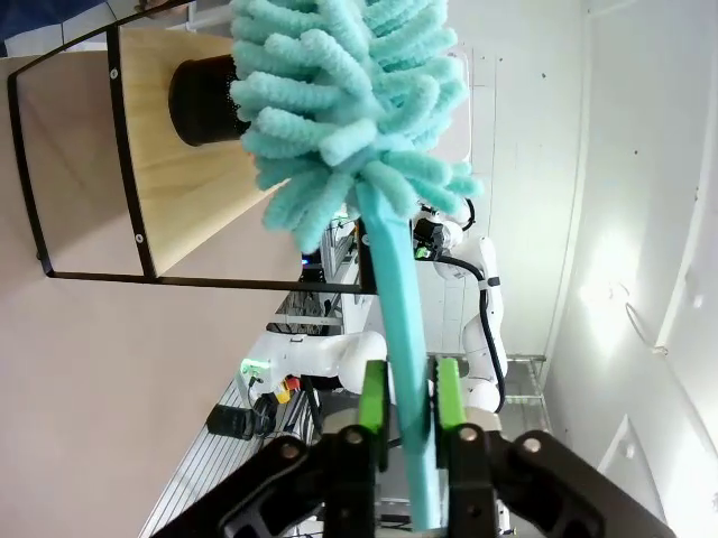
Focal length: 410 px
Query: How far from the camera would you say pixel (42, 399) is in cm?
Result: ~31.5cm
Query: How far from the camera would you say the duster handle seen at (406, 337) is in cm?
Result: ~12.3cm
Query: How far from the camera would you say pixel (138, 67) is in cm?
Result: ~24.4cm
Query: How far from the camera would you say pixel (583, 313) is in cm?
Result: ~328.1cm
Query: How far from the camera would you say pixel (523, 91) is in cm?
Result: ~315.3cm
